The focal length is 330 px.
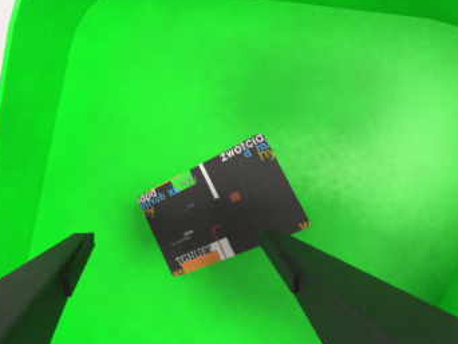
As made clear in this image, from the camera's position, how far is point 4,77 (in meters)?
0.16

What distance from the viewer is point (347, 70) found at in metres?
0.17

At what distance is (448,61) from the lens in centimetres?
15.9

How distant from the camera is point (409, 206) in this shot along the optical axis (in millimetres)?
168

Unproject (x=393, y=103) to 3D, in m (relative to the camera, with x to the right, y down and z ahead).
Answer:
(0.070, -0.031, 0.165)

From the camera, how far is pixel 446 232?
16.5 centimetres

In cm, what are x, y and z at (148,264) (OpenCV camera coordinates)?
(-5.3, 5.9, 20.3)

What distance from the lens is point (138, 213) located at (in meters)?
0.20

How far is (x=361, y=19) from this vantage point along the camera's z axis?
0.17 meters

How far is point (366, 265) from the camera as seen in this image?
0.17 meters

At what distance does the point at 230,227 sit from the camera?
0.614 ft
